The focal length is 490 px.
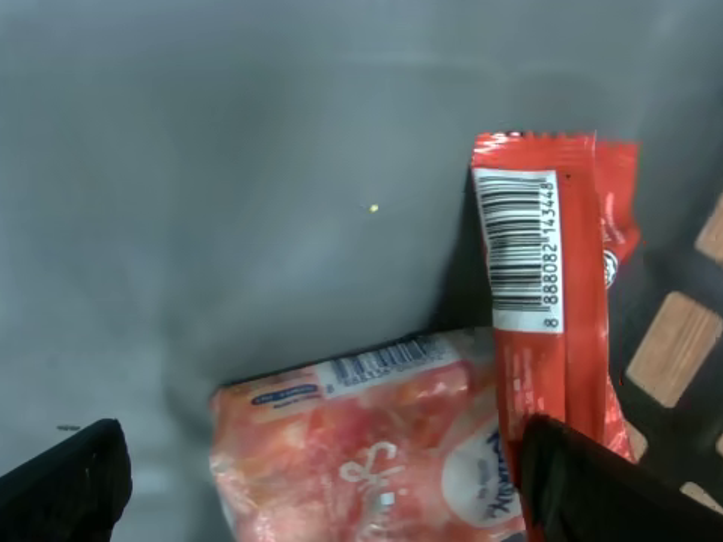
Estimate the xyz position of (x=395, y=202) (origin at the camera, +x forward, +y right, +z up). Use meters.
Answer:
(0.103, 0.007, 0.014)

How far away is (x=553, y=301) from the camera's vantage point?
96mm

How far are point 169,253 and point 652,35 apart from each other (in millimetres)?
102

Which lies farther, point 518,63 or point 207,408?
point 207,408

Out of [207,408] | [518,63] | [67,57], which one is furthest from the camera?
[207,408]

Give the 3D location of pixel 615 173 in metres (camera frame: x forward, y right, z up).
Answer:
(0.106, 0.054, 0.021)

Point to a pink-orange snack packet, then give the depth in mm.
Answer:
(360, 438), 105 mm

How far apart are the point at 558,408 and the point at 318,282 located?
54 mm

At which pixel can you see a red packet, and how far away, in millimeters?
(556, 322), 96 millimeters

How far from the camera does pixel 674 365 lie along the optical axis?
0.367ft

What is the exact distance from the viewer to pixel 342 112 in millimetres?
90

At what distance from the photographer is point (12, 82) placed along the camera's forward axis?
0.237 ft

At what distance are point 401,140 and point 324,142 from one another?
15 mm

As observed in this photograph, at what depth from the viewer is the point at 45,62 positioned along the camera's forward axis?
2.85 inches

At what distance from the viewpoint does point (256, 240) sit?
98mm

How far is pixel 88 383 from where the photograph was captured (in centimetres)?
10.4

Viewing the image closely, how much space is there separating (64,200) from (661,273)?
0.406 feet

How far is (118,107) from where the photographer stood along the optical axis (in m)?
0.079

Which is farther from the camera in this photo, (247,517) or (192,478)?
(192,478)
